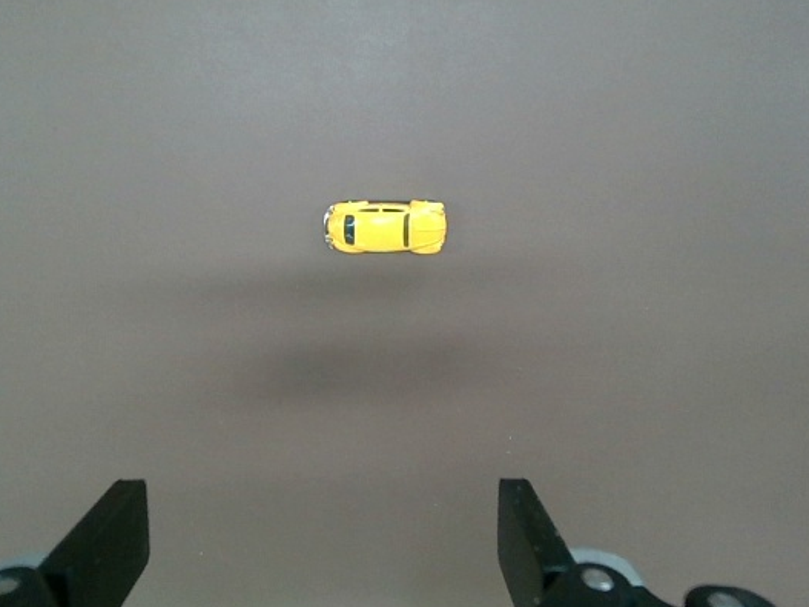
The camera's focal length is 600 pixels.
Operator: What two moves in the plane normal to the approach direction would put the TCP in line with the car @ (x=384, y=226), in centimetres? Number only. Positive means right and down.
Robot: (2.9, -6.3)
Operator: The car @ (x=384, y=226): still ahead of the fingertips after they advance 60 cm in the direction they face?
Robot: No
